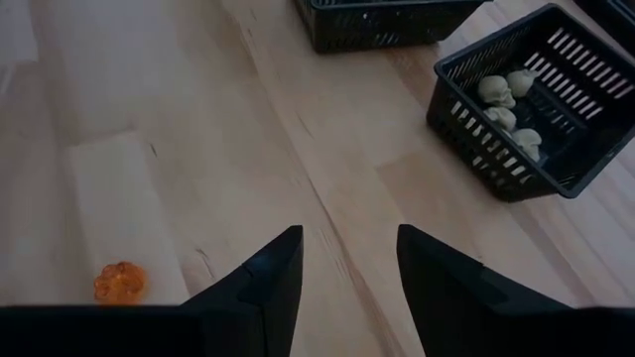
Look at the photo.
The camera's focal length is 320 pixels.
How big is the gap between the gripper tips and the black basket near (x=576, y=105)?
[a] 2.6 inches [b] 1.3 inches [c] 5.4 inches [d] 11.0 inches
[d] 11.0 inches
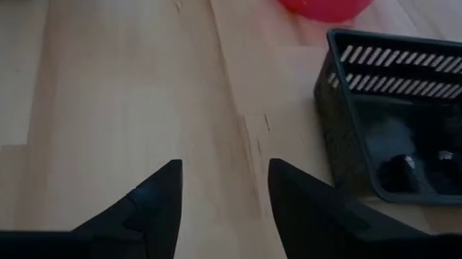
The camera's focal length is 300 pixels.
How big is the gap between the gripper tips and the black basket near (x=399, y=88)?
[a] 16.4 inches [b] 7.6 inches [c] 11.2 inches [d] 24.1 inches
[b] 7.6 inches
